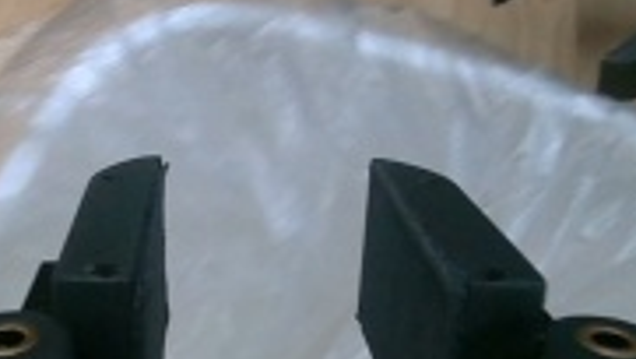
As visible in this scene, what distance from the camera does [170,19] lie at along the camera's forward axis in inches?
5.80

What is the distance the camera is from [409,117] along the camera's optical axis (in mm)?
159

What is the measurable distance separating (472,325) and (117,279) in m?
0.037

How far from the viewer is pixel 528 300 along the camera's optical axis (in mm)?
81

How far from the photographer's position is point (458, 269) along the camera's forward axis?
0.083m

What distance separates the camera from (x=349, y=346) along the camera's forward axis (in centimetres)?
26.0

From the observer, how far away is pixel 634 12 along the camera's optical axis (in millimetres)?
393

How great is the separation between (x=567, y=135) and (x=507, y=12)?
0.810 feet

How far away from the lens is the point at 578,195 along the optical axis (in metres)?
0.155

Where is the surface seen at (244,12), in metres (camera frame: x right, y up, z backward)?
(-0.015, 0.032, -0.150)

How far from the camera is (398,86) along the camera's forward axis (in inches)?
6.05

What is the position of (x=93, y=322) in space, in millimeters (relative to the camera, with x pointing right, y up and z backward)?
(-23, -15, -76)

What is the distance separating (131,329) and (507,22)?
332 mm

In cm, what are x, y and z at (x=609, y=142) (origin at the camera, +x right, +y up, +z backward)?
(5.2, 0.6, -14.6)

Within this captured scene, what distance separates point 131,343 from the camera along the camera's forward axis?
0.078 meters
